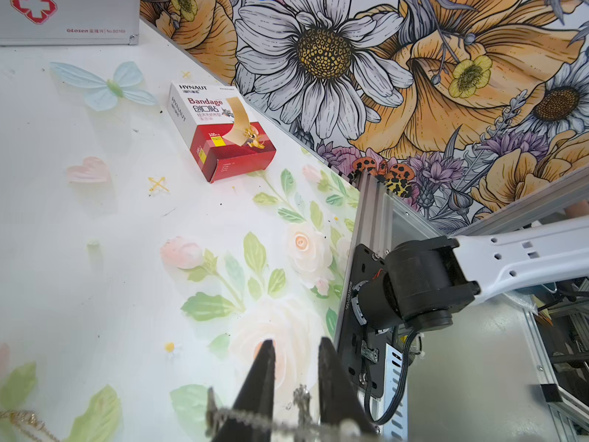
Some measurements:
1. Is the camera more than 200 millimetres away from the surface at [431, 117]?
yep
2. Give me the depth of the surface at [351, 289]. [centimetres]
37.3 centimetres
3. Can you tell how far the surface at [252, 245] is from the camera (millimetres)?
334 millimetres
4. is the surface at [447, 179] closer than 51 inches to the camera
yep
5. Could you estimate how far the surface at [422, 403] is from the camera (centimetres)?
34.5 centimetres
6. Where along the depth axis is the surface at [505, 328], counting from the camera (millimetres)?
559 millimetres
